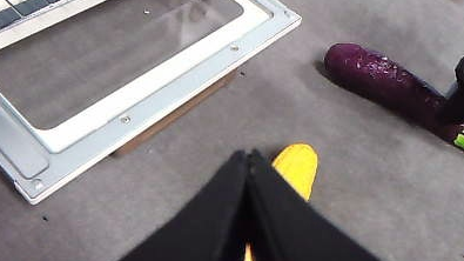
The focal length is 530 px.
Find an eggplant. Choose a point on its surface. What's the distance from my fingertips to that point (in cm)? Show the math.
Where the fingertips would meet: pixel (250, 188), depth ≈ 12.3 cm
Eggplant: pixel (367, 72), depth ≈ 50.6 cm
Forward = object depth − fingertip depth = 50.6 − 12.3 = 38.3 cm
Right of the fingertips ≈ 11.4 cm
Down from the fingertips ≈ -1.9 cm
Straight-line distance = √(forward² + right² + down²) = √(38.3² + 11.4² + (-1.9)²) = 40.0 cm
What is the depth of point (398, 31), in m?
0.610
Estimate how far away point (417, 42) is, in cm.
60.3
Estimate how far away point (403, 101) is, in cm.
50.4
